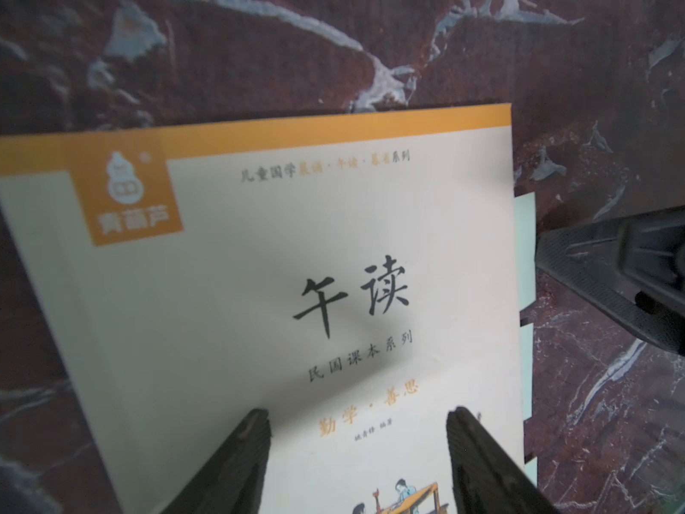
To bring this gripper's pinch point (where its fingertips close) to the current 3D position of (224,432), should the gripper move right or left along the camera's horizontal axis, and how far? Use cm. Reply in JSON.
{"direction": "left", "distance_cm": 4.3}

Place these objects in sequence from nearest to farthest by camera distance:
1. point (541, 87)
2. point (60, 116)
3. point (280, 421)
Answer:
point (60, 116), point (280, 421), point (541, 87)

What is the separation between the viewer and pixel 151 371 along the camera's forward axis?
8.6cm

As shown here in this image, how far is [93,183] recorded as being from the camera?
7.6 cm

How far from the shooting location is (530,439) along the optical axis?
16.2 centimetres

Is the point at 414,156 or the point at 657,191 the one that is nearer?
the point at 414,156

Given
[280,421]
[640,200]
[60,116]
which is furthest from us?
[640,200]

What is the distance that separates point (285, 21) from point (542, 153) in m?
0.124

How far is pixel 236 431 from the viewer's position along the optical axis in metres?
0.083

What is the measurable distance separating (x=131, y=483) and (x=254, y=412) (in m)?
0.040

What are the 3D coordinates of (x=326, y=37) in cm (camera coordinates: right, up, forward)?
(-0.5, 6.5, 9.2)

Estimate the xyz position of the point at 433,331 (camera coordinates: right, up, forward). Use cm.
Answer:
(3.9, -3.0, 12.0)

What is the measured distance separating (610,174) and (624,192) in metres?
0.019

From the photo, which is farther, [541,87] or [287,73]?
[541,87]

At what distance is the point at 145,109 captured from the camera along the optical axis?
78mm

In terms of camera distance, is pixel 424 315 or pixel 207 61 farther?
pixel 424 315

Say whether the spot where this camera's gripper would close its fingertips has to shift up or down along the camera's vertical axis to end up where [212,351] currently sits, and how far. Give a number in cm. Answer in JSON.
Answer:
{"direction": "up", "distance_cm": 2.3}

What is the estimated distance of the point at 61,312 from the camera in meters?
0.078

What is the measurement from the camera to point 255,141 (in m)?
0.087

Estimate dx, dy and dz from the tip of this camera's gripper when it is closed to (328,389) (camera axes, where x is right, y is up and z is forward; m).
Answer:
(-0.010, 0.004, 0.010)

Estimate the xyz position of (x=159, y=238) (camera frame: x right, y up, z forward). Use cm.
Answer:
(-5.0, 0.5, 8.2)

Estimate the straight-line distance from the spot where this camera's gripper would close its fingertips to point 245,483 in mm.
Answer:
36

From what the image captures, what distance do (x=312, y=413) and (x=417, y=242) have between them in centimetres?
7.1

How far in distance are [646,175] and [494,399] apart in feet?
0.535

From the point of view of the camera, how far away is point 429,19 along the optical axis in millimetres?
103

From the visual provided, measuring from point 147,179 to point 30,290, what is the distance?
38 millimetres

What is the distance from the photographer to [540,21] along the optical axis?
12.1 cm
